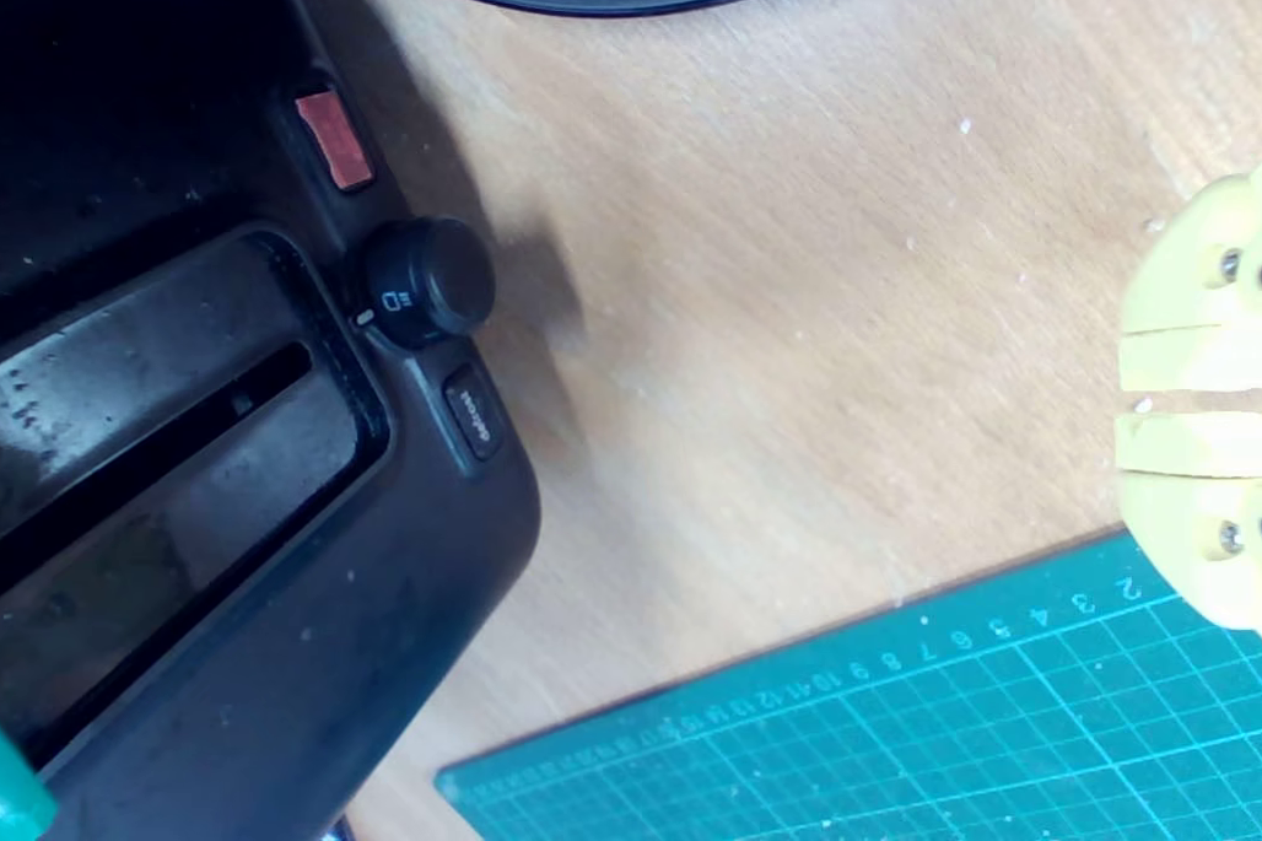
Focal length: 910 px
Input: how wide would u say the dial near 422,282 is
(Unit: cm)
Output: Approx. 3.6 cm.
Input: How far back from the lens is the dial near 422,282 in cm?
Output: Approx. 24.3 cm.
